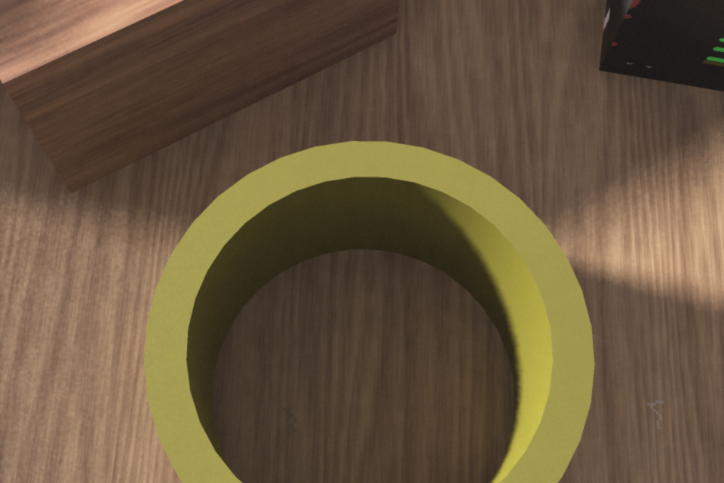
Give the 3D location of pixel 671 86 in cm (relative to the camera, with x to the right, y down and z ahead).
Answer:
(8.7, -4.4, 29.2)

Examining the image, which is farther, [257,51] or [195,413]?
[257,51]

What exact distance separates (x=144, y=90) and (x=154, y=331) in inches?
2.63

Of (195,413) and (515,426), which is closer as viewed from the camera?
(195,413)

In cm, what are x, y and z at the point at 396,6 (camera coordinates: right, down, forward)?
(0.9, -6.4, 28.1)

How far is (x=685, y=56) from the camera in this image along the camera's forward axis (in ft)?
0.913

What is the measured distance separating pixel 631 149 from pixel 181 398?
145 millimetres

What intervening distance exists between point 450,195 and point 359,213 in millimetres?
30

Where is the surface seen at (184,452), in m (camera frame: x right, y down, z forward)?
(-0.035, 0.042, 0.207)

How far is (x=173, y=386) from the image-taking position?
211mm

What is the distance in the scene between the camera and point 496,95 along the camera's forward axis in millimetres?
290

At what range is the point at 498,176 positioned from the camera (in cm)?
28.2

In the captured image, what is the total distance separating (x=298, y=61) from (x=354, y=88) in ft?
0.063

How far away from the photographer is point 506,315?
0.831 ft

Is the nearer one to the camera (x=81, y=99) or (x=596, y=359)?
(x=81, y=99)

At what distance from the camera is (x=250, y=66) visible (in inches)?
10.56

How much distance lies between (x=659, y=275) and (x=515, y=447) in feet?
0.223

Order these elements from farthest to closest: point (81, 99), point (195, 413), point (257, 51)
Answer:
point (257, 51), point (81, 99), point (195, 413)

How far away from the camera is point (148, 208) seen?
0.276m

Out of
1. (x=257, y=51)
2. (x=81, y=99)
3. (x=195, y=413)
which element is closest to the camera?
(x=195, y=413)

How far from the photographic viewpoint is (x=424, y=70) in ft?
0.958

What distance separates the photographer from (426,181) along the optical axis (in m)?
0.228

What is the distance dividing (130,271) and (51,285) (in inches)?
0.80
